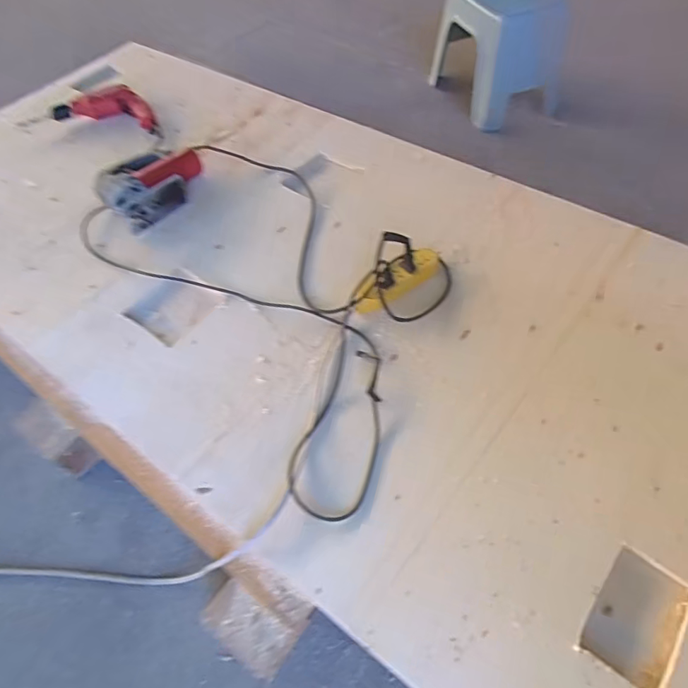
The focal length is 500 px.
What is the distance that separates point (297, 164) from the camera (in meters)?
1.24

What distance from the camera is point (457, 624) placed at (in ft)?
2.09

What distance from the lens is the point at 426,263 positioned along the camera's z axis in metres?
0.96

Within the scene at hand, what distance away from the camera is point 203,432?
2.668 feet

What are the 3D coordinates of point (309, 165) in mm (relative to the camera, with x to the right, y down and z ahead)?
(-86, -438, 1221)

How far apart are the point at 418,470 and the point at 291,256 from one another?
0.51 meters

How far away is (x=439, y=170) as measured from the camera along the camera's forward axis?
3.783 feet

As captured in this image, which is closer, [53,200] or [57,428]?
[57,428]

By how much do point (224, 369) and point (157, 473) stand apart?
8.08 inches

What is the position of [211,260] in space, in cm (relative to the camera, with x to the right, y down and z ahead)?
(-28.0, -17.7, 105.1)

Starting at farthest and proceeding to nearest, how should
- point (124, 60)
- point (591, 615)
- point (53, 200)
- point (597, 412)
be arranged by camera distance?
1. point (124, 60)
2. point (53, 200)
3. point (597, 412)
4. point (591, 615)

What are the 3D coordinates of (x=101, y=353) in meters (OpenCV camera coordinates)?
(-0.448, 0.018, 0.918)

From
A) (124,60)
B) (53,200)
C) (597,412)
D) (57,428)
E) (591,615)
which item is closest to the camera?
(591,615)

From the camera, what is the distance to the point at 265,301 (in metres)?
0.96

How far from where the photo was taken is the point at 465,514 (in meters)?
0.71

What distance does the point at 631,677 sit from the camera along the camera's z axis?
23.81 inches

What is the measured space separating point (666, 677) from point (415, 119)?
1.50m

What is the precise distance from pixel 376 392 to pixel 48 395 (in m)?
0.61

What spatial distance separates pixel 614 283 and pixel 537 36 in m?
0.80

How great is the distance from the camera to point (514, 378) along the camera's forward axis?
840 millimetres

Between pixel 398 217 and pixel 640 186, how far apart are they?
91.7cm
